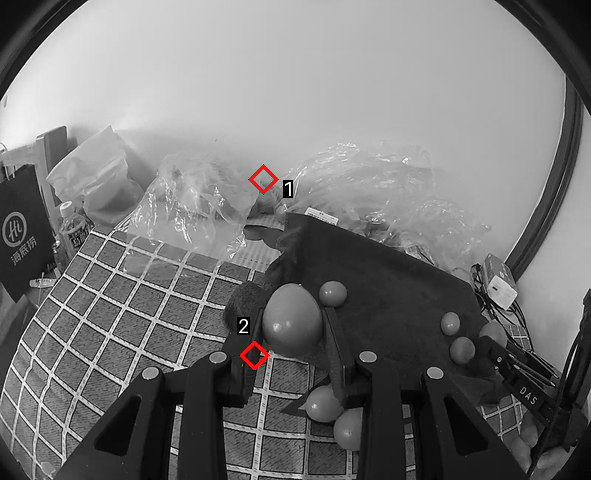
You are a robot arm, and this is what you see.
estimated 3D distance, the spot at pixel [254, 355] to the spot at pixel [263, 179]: 390 millimetres.
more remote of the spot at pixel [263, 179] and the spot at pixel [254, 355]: The spot at pixel [263, 179].
